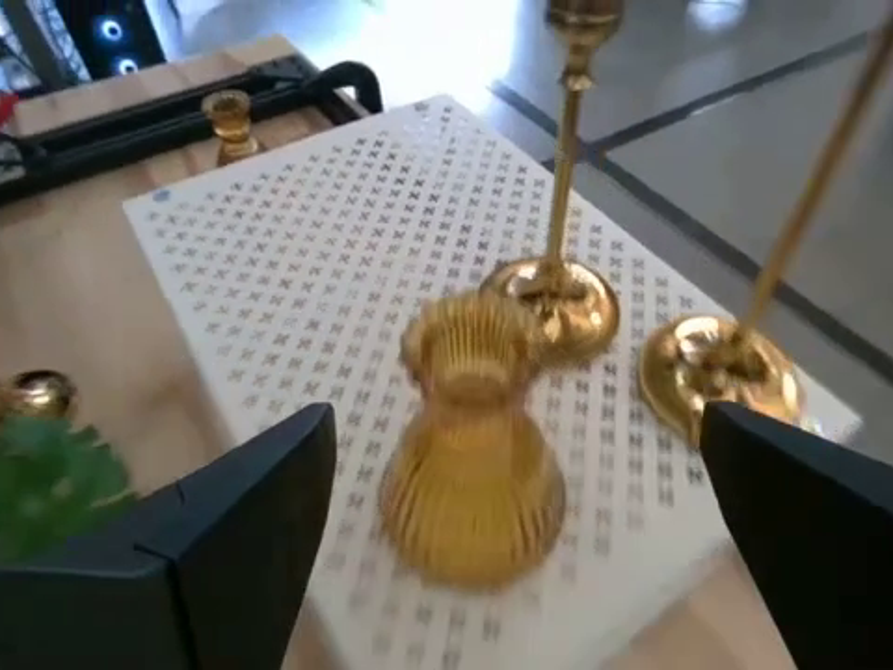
Swinging the camera to the left, is the tall holder near (709, 360) lost from view earlier or later than the middle of the current shot?

earlier

Which half, top or bottom, does the tall holder near (709, 360) occupy after the frame is given a three-quarter turn anticlockwise?

bottom

